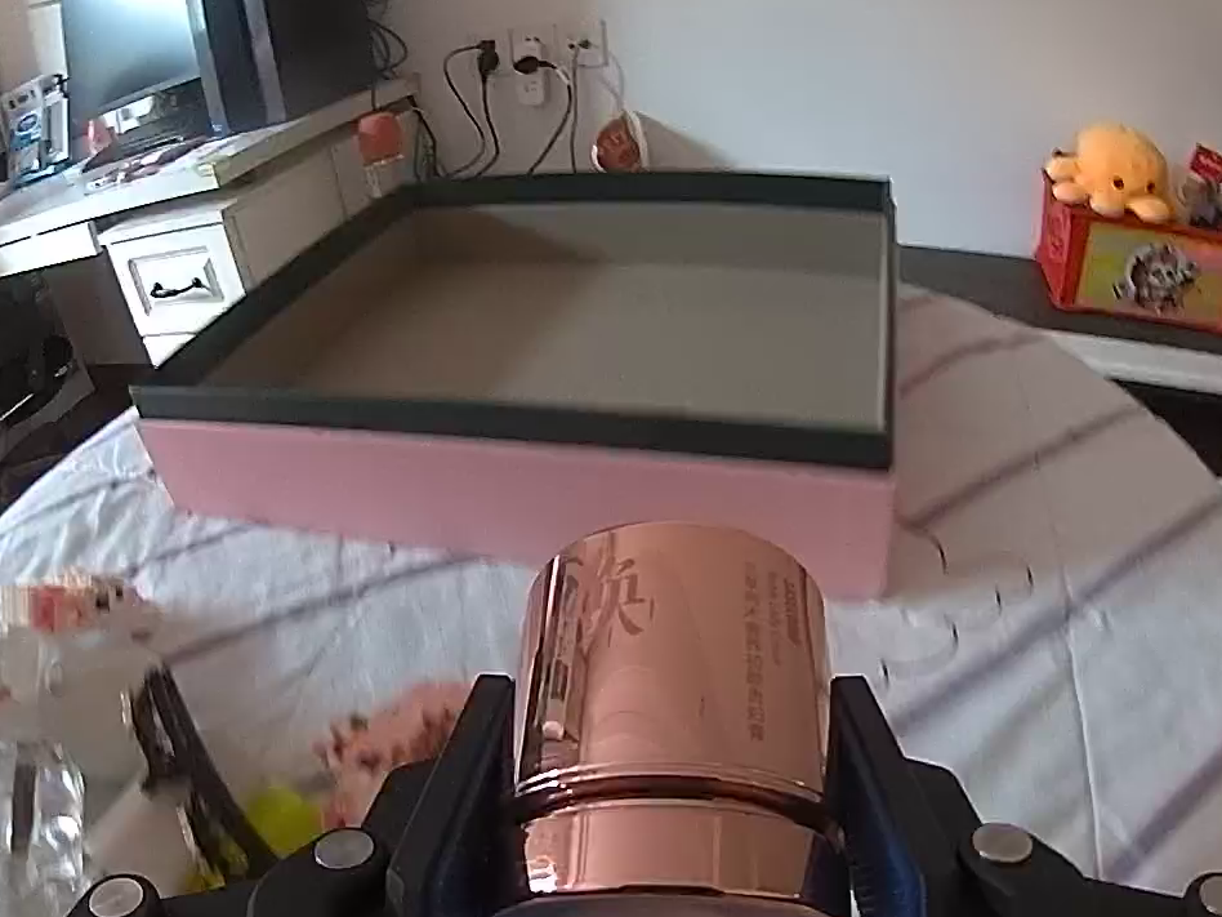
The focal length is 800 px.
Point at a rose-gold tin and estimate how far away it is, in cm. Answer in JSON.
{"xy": [669, 829], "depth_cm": 7.9}
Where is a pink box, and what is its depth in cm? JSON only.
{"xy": [504, 369], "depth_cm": 34.2}
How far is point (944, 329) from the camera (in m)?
0.346
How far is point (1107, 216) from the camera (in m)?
0.935
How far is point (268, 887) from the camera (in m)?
0.066
